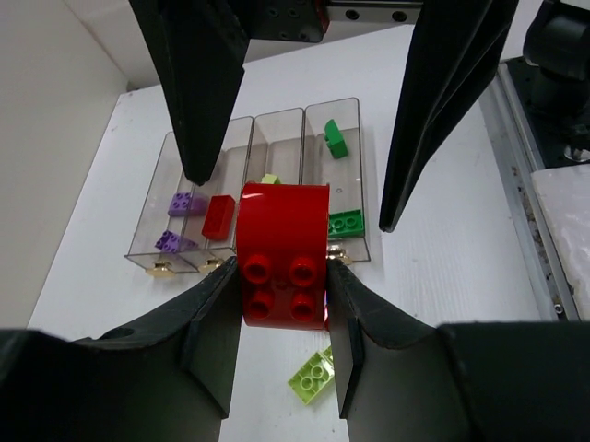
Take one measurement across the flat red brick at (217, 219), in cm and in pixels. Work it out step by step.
Physical size ≈ 6.9 cm
Edge pixels: (212, 240), (225, 195)
Size in the image = √((225 − 212)² + (240 − 195)²) = 47 px
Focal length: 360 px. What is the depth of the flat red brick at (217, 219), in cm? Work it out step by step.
Depth = focal length × physical size / size in the image = 360 × 6.9 / 47 = 52.9 cm
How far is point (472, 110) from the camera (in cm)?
50.9
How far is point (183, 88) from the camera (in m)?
0.142
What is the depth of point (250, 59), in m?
0.761
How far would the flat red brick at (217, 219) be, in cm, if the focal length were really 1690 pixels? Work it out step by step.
Depth = focal length × physical size / size in the image = 1690 × 6.9 / 47 = 248.1 cm
